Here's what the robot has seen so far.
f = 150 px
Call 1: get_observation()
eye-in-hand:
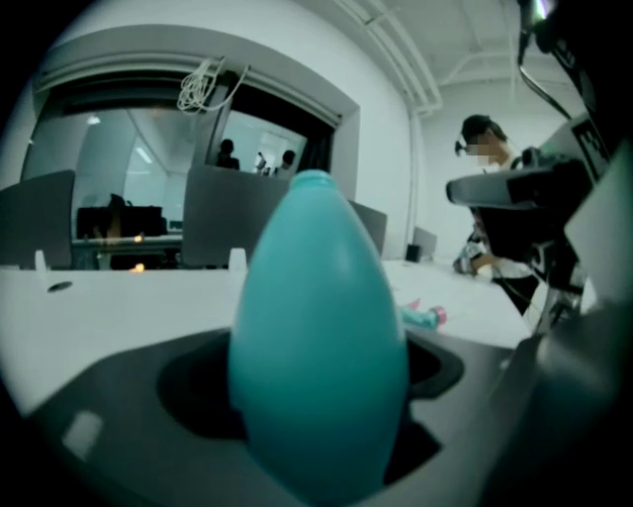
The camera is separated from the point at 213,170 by 27.3 cm.
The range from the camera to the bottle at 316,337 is 5.2 cm.
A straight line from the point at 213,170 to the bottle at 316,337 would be 40.0 cm long.
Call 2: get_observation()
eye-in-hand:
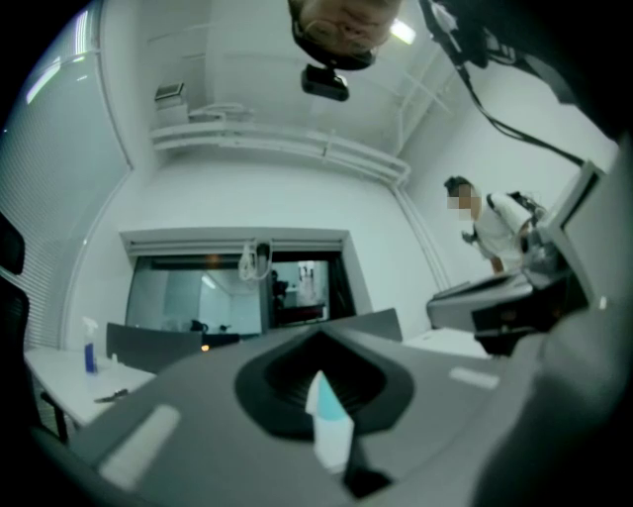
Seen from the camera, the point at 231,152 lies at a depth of 154.0 cm.
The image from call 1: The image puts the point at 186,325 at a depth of 13.3 cm.
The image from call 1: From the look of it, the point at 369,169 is 88.2 cm from the camera.
